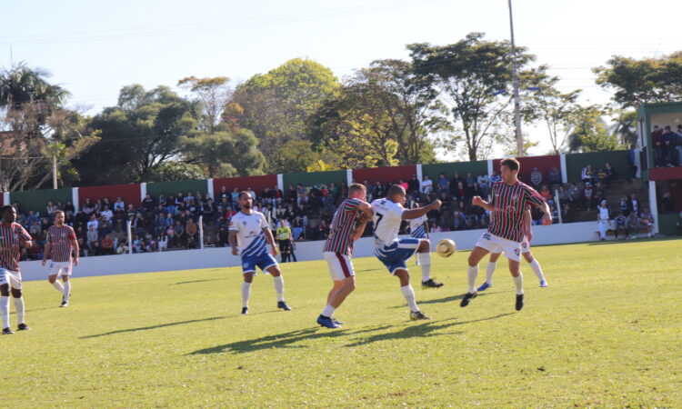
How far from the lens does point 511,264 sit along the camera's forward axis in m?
10.4

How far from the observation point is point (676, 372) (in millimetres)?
6418

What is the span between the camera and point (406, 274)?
10.3m

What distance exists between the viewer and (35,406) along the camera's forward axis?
6773mm

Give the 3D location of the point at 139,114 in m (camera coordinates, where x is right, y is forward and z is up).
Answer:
(-17.98, 68.38, 8.08)

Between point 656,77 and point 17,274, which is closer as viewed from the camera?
point 17,274

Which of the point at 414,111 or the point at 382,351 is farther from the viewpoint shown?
the point at 414,111

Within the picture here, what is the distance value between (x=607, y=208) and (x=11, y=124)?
4464 centimetres

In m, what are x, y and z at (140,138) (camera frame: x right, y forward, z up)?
(-17.66, 67.44, 5.81)

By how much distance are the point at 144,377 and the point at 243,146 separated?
6259cm

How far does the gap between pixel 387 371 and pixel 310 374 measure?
2.47 ft

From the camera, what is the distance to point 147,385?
24.1 ft

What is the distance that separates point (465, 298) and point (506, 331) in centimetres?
203

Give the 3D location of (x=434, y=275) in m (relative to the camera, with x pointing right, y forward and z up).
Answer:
(2.34, 19.22, -1.79)

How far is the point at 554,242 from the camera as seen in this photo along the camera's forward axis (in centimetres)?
3606

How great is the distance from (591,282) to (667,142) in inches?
1000

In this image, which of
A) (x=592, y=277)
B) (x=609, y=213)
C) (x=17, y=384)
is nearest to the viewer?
(x=17, y=384)

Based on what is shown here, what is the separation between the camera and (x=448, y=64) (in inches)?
2277

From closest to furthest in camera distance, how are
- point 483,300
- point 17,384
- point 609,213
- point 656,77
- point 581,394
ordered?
point 581,394
point 17,384
point 483,300
point 609,213
point 656,77

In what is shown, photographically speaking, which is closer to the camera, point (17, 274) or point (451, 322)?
point (451, 322)

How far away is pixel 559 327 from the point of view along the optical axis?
898cm

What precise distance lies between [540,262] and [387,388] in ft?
52.3

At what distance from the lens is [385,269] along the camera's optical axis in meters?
23.4
